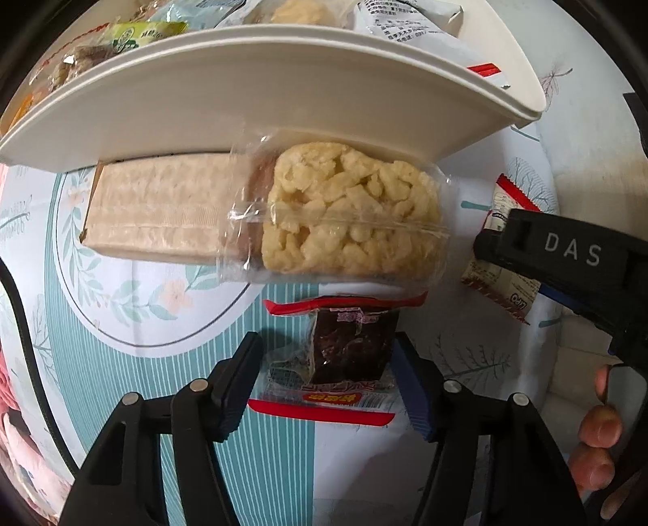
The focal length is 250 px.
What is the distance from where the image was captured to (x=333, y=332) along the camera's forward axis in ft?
0.34

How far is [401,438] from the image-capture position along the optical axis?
0.387 feet

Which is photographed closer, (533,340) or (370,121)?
(370,121)

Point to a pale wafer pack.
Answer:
(163,209)

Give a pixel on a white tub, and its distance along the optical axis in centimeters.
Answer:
(250,102), 7.2 centimeters

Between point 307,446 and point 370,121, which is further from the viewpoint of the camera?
point 307,446

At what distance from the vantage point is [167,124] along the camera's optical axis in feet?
0.26

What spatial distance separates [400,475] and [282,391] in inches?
4.05

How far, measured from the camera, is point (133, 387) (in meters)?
0.10

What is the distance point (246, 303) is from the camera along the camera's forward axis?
11.0 cm

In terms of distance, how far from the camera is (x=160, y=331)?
10.5 cm

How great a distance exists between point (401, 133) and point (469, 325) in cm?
10.5

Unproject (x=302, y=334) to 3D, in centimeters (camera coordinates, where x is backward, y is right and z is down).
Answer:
(-11.2, -1.0, 2.7)

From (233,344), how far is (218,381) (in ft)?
0.11

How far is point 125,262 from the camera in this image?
10.3cm

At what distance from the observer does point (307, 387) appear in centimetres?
10.7

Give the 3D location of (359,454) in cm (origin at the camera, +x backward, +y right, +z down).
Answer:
(-11.6, 2.1, 10.3)

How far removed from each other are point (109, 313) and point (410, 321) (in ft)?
0.54

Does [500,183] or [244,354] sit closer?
[244,354]
